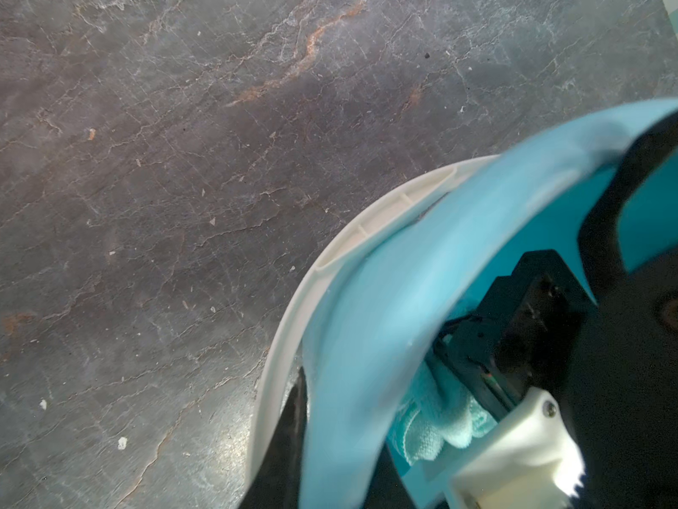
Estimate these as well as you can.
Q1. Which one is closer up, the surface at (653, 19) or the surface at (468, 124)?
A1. surface at (468, 124)

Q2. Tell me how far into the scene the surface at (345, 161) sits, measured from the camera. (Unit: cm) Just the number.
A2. 26.6

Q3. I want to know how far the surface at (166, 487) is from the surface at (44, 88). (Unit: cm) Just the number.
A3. 30.1

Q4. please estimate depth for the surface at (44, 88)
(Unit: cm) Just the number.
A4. 20.7

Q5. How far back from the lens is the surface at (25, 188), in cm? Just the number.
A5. 20.0

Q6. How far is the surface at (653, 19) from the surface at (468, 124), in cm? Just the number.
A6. 35.7

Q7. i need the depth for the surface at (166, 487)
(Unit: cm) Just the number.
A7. 21.0

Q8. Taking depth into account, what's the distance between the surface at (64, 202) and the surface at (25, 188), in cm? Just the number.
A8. 2.7

